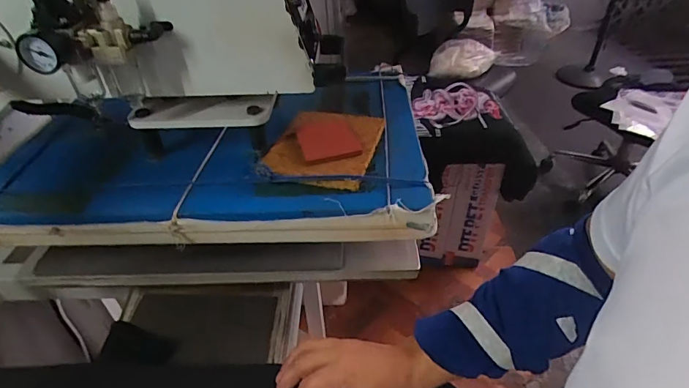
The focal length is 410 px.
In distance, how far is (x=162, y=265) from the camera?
604 mm

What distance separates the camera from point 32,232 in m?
0.513

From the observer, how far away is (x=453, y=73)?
1.982 meters

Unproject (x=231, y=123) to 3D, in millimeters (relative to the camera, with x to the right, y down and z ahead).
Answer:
(-147, -92, 536)

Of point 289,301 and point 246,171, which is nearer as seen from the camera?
point 246,171

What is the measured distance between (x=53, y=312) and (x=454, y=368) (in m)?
1.035

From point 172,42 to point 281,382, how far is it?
1.324 ft

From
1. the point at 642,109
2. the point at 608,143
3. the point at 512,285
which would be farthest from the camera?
the point at 608,143

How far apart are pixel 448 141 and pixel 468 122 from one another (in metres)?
0.113

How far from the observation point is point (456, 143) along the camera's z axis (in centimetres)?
135.4

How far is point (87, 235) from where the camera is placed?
0.521 metres

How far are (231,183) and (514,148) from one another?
1.134m

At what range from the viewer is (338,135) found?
58.4 cm

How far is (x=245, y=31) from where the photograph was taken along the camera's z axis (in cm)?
46.9

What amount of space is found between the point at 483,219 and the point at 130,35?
56.28 inches

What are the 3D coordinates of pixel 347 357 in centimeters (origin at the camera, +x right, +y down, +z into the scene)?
(0.3, 16.1, 40.6)

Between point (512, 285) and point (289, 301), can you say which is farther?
point (289, 301)

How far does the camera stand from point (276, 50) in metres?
0.484

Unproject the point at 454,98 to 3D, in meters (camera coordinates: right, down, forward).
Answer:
(0.400, -0.347, 1.495)

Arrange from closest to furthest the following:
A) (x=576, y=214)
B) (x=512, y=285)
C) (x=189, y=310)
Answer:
1. (x=512, y=285)
2. (x=189, y=310)
3. (x=576, y=214)

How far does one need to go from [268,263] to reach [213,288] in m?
0.111

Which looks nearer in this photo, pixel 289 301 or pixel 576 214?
pixel 289 301

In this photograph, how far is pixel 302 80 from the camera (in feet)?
1.687
